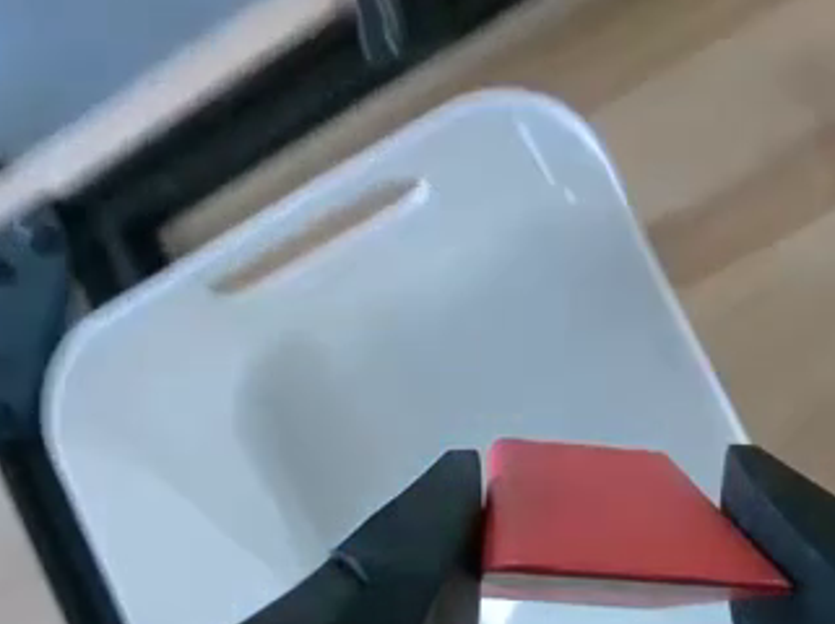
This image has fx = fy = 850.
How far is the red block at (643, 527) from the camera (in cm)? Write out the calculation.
Real span ≈ 2.8 cm
Edge pixels: (486, 517), (741, 534)
Span in the image = sqrt((741 - 486)^2 + (534 - 517)^2) = 256 px
Depth = focal length * real span / span in the image = 850 * 2.8 / 256 = 9.3 cm
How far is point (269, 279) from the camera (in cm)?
21.9
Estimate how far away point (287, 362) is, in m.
0.264
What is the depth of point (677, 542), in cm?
8.8
